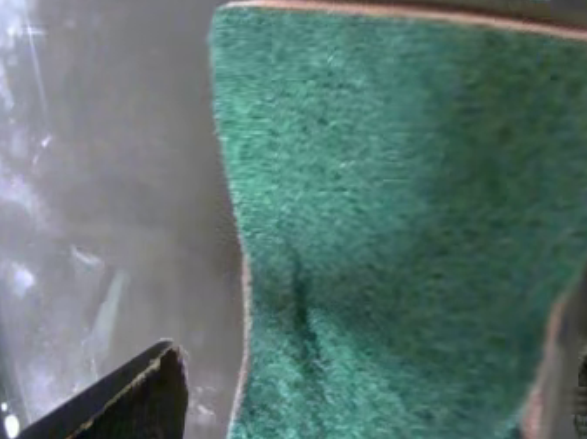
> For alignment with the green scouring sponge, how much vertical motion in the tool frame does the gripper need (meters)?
up by 0.035
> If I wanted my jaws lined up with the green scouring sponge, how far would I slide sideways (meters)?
right by 0.007
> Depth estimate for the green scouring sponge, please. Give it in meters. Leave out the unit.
0.075
